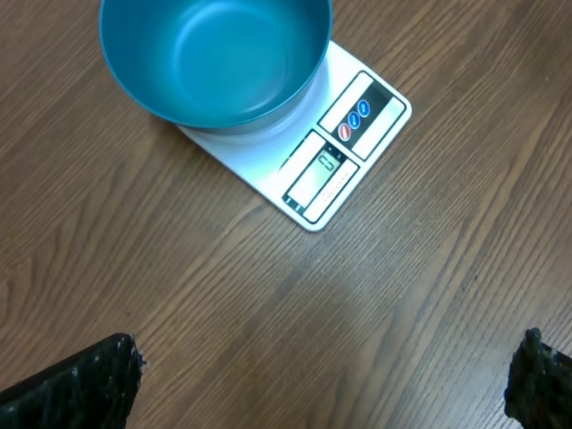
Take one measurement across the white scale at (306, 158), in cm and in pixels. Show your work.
True size ~ 14.9 cm
Opposite edges: (248, 182), (348, 54)
Apparent size = sqrt((348 - 248)**2 + (182 - 54)**2) = 162 px
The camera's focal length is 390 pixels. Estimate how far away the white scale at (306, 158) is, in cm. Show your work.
Depth = focal length * true size / apparent size = 390 * 14.9 / 162 = 35.9 cm
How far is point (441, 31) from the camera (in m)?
0.389
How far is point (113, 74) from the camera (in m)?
0.265
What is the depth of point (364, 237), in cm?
35.8
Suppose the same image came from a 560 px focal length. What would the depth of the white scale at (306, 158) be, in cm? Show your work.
Depth = focal length * true size / apparent size = 560 * 14.9 / 162 = 51.5 cm
